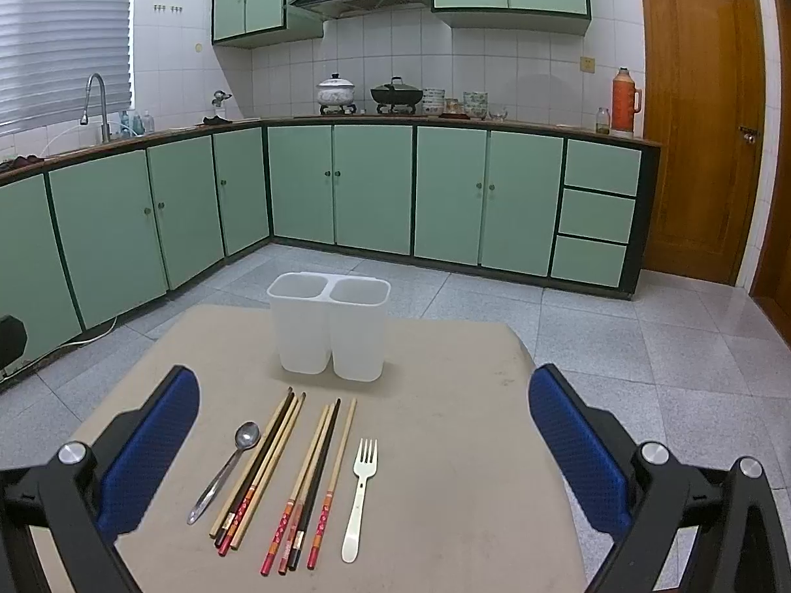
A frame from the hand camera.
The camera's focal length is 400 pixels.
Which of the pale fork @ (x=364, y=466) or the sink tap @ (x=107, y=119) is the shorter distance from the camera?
pale fork
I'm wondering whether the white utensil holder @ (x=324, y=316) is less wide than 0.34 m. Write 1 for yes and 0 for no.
1
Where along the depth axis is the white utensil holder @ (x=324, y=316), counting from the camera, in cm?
48.6
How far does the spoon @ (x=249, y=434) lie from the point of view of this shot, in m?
0.416
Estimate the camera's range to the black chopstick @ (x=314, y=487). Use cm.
35.1
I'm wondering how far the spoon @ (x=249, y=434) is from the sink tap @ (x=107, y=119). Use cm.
204.3
